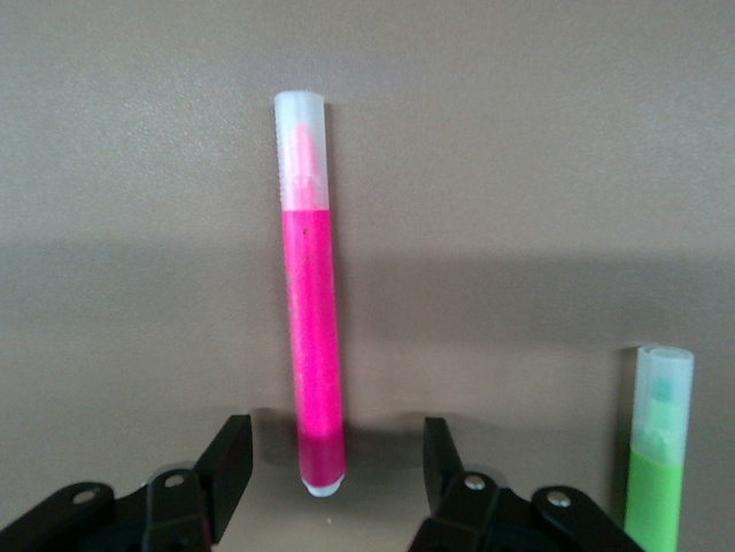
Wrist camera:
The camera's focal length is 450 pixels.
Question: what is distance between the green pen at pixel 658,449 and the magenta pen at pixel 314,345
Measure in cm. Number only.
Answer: 11.7

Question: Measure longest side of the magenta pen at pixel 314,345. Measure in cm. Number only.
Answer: 13.1

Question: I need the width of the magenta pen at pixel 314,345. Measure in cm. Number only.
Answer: 1.5

